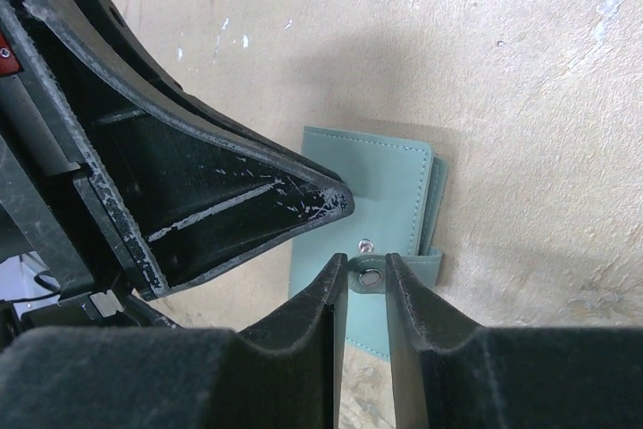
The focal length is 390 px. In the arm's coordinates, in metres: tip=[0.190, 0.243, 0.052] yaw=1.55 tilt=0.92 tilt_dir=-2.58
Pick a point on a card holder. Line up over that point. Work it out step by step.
Card holder: at (389, 169)
Spot straight below the gripper: (365, 260)
Gap right in the picture: about -0.008 m (as if seen from straight overhead; perspective puts the point's pixel right of the landing spot)
Gap up in the picture: about 0.034 m
Picture right, in the arm's axes = (cos(yaw), sin(yaw)) = (cos(1.55), sin(1.55)) = (0.021, 1.000)
Picture up, in the arm's axes = (-sin(yaw), cos(yaw)) = (-1.000, 0.021)
Move = gap right * picture right + gap up * picture up = -0.008 * (0.021, 1.000) + 0.034 * (-1.000, 0.021) = (-0.034, -0.007) m
New position = tip + move = (0.190, 0.243) + (-0.034, -0.007) = (0.156, 0.236) m
Length of the move = sqrt((-0.034)^2 + (-0.007)^2) = 0.035 m
Lined up already (within 0.02 m)? 0.035 >= 0.02, so no
